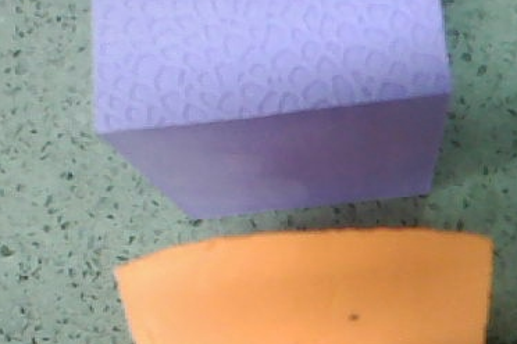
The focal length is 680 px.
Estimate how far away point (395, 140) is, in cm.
12.8
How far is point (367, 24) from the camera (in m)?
0.113
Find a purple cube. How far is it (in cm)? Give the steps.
Pixel: (271, 64)
Opposite edges: (95, 68), (448, 68)
Span in the image = 448 - 95 = 353 px
True span ≈ 6.0 cm
Distance = focal length · true span / span in the image = 680 · 6.0 / 353 = 11.6 cm
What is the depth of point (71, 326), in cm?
16.8
